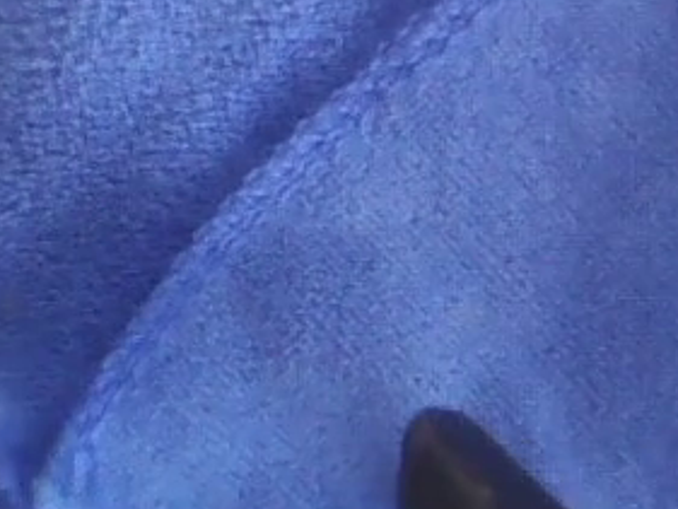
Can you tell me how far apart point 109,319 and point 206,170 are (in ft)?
0.072

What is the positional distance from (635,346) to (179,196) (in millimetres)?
59

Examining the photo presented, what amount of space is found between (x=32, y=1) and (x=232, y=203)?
35 millimetres

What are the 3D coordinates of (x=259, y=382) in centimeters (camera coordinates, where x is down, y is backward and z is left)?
(1.6, -14.9, 1.0)

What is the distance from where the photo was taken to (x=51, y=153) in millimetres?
142

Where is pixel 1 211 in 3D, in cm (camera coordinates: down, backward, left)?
(-0.5, -14.1, 4.1)

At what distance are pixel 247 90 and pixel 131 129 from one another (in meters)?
0.015

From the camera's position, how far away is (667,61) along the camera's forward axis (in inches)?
6.11

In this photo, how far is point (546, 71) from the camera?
0.153 meters

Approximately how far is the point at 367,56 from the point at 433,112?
11 mm

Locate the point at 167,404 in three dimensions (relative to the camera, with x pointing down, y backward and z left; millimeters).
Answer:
(18, -146, 21)

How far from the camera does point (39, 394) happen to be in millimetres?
143

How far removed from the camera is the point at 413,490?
0.374 feet

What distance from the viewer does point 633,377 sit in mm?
153

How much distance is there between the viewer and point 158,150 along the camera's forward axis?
14.5cm

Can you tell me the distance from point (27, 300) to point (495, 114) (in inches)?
2.47

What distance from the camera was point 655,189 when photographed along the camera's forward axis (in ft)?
0.508

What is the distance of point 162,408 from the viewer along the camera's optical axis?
14.6 centimetres
